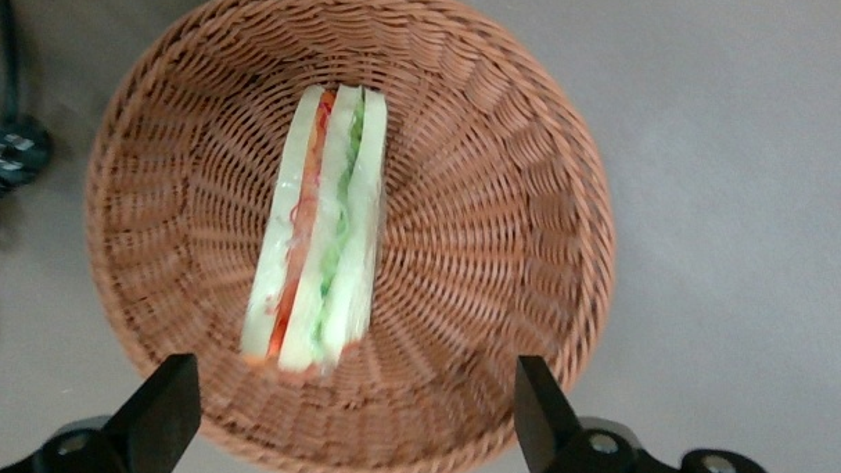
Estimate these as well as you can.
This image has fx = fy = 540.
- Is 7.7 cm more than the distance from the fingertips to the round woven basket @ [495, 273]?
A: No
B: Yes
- A
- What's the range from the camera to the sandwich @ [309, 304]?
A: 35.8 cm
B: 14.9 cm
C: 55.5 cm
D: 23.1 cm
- D
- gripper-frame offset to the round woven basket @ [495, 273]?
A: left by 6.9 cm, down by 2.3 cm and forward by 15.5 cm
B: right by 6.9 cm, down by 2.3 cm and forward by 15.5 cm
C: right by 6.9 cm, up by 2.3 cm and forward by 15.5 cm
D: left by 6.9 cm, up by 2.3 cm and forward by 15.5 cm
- B
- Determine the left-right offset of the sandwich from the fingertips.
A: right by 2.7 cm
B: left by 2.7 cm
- B
